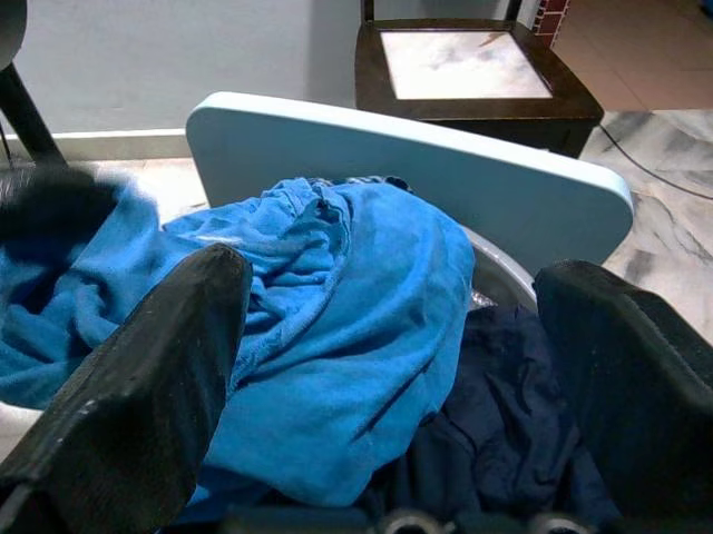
In this picture, how far from the camera is the dark garment @ (490,444)? [cm]

The camera is 25.4 cm from the dark garment @ (490,444).

Please identify which of the surface at (568,214) and the surface at (331,386) is nearest the camera.

the surface at (331,386)

Could you work out the distance between the surface at (331,386) and the dark garment @ (490,444)? [cm]

approx 10.9 cm

The surface at (616,347) — depth? [cm]

Roughly 7.3 cm.

Which one's further back, the surface at (643,233) or the surface at (350,421)?

The farther one is the surface at (643,233).

distance from camera to the surface at (700,246)? [cm]

Close to 116.8 cm.

